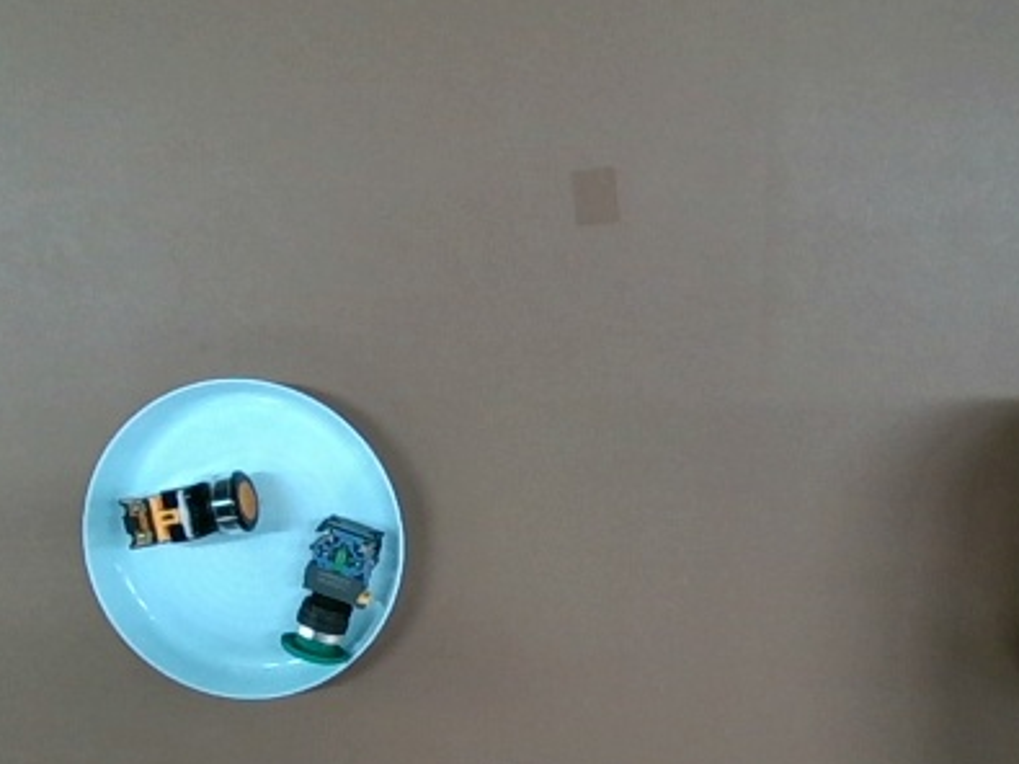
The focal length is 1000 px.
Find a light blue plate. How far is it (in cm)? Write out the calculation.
Pixel: (205, 605)
Edge pixels: (127, 424), (357, 654)
Apparent span = √((357 − 127)² + (654 − 424)²) = 325 px
Actual span ≈ 18.4 cm
Distance from the camera = focal length × actual span ÷ apparent span = 1000 × 18.4 ÷ 325 = 56.6 cm
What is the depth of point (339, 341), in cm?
56.2
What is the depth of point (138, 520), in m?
0.548
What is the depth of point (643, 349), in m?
0.552
